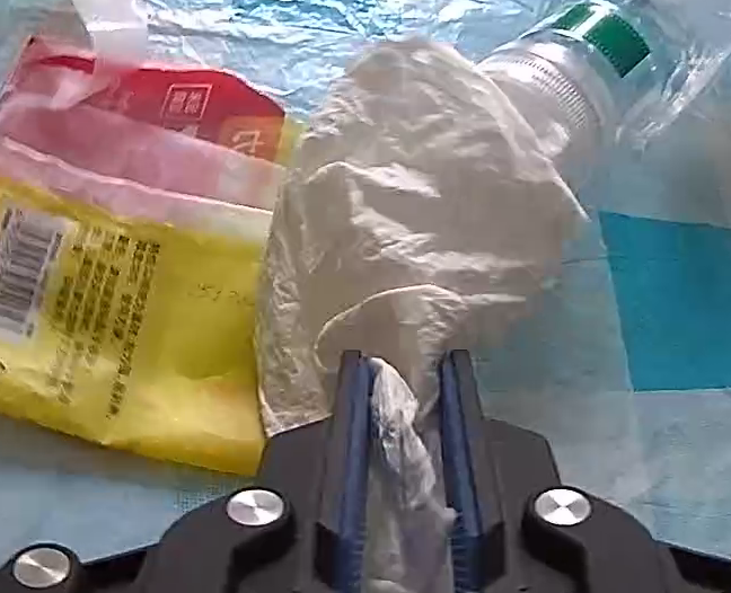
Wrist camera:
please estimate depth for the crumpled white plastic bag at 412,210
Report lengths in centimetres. The depth is 13.1 centimetres.
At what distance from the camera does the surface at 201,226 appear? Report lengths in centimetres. About 15.6 centimetres.
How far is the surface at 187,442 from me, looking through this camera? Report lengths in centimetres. That's 13.7 centimetres.
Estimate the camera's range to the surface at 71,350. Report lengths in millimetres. It's roughly 138 millimetres from the lens.
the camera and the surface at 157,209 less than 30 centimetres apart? yes
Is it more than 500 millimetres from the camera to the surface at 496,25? no
